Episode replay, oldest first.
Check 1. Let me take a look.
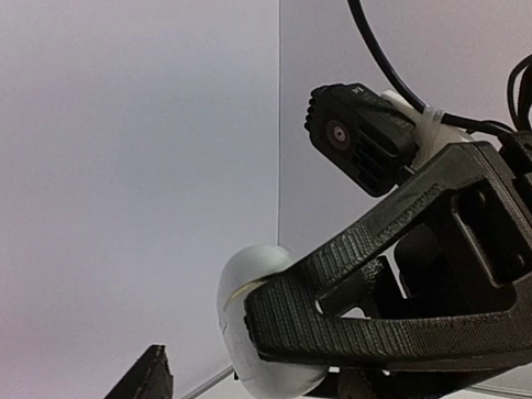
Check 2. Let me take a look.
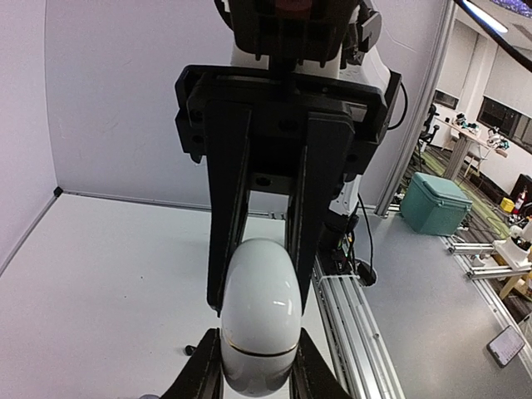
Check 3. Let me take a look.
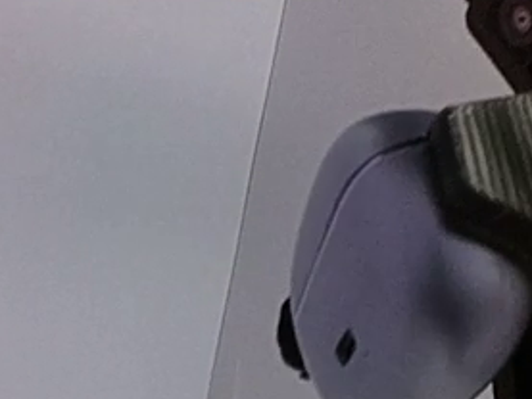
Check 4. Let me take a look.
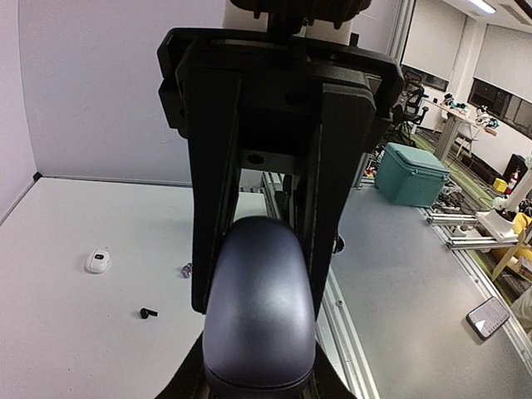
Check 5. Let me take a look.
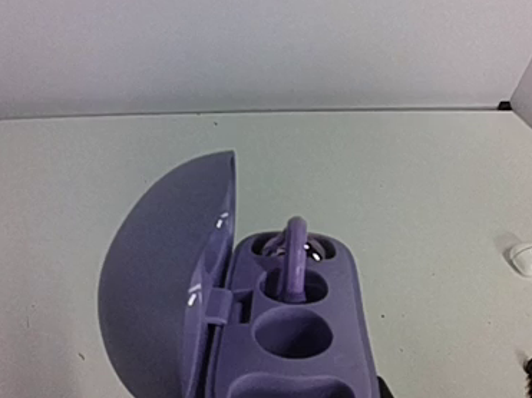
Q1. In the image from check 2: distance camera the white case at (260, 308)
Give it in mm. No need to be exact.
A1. About 72 millimeters from the camera.

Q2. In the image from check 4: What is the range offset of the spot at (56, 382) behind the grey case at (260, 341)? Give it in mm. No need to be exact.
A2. Approximately 233 millimeters.

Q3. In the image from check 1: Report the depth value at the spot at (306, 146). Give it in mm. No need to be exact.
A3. About 795 millimeters from the camera.

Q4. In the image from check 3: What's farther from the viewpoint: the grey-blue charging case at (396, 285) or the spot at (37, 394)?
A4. That would be the spot at (37, 394).

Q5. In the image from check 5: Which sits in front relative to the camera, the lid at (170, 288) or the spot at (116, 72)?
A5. Going with the lid at (170, 288).

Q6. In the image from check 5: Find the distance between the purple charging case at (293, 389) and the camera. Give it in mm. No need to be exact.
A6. I'd say 72 millimeters.

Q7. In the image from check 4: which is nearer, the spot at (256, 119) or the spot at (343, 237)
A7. The spot at (256, 119), it seems.

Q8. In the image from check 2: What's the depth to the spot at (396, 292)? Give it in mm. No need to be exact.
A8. 604 millimeters.

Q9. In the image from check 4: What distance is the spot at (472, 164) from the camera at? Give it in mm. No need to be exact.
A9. Its depth is about 3854 millimeters.

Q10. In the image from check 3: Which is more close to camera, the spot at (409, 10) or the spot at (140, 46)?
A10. That's the spot at (140, 46).

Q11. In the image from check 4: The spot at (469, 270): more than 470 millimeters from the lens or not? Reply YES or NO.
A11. YES

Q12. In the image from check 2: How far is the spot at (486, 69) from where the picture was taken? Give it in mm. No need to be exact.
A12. Approximately 4130 millimeters.

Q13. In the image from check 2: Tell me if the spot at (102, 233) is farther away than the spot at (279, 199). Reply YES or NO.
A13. NO

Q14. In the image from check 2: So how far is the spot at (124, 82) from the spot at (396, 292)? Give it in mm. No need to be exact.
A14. Approximately 844 millimeters.

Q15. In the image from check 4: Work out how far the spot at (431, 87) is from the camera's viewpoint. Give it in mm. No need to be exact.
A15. Depth: 4828 millimeters.

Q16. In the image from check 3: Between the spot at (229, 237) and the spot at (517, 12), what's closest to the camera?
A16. That would be the spot at (517, 12).

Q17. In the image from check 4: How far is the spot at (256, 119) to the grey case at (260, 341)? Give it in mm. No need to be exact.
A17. Looks like 85 millimeters.

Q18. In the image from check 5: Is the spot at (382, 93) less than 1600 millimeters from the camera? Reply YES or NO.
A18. YES

